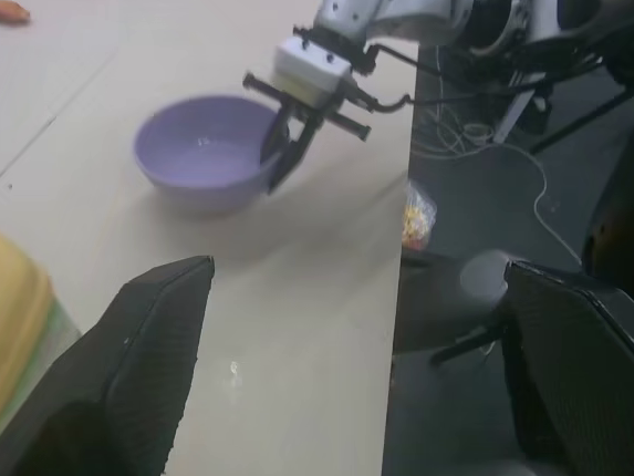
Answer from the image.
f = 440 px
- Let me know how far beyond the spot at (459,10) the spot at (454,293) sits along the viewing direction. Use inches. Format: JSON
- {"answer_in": 8.1}
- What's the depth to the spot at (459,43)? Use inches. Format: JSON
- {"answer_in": 14.5}
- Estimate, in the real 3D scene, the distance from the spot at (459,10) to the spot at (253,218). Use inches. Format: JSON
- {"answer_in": 9.7}
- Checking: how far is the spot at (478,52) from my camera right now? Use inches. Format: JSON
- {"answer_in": 14.6}
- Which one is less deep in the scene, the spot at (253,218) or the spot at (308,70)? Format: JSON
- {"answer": "spot at (308,70)"}
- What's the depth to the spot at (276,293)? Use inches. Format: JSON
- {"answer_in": 14.4}
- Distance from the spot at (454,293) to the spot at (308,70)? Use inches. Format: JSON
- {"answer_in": 13.6}
